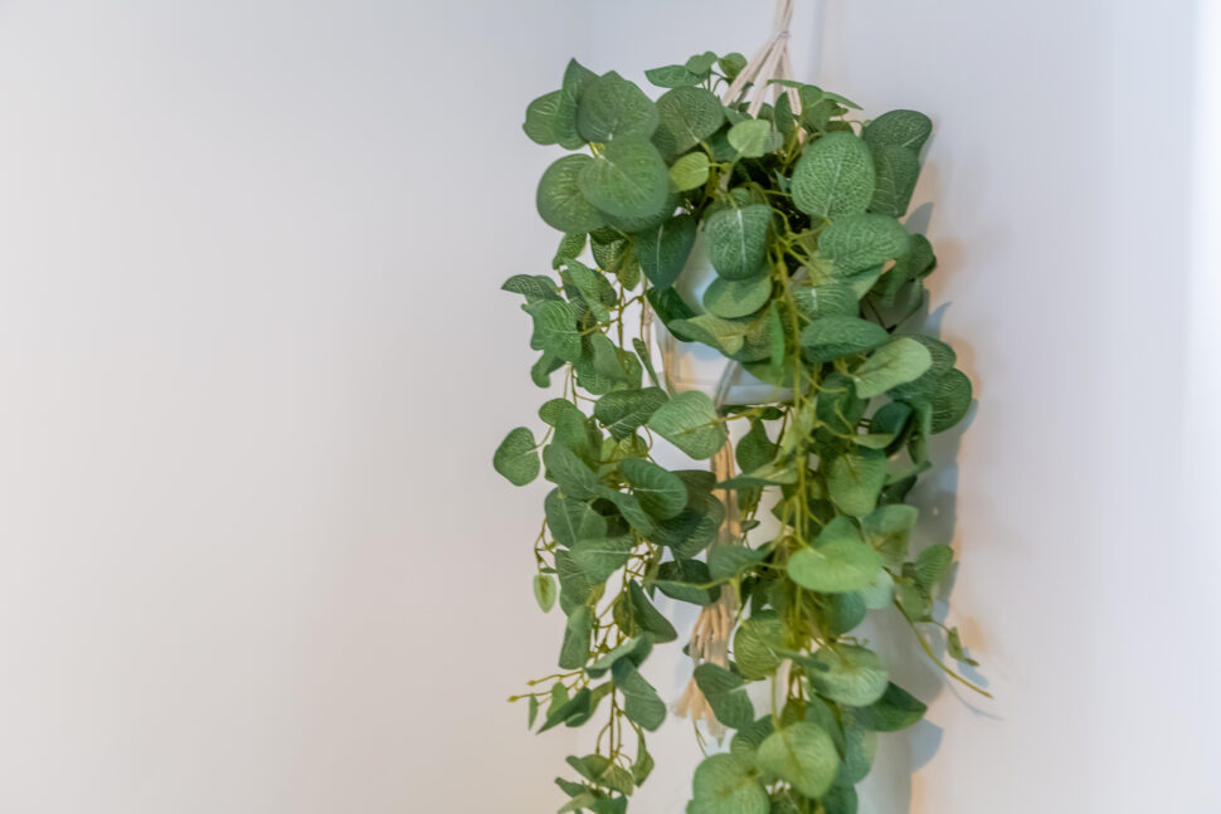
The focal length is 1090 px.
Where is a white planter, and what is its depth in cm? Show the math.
Pixel: (703, 356)
Edges: (695, 239), (730, 403)
Size in pixels = √((730 - 695)² + (403 - 239)²) = 168 px
Physical size ≈ 10.6 cm
Depth = focal length × physical size / size in pixels = 1090 × 10.6 / 168 = 68.8 cm
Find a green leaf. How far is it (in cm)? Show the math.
Pixel: (862, 240)
Edges: (818, 247), (909, 237)
Size in pixels = √((909 - 818)² + (247 - 237)²) = 92 px
Physical size ≈ 5.0 cm
Depth = focal length × physical size / size in pixels = 1090 × 5.0 / 92 = 59.2 cm
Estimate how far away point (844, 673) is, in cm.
58.8
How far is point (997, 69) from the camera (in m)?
0.697
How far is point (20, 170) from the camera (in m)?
0.829
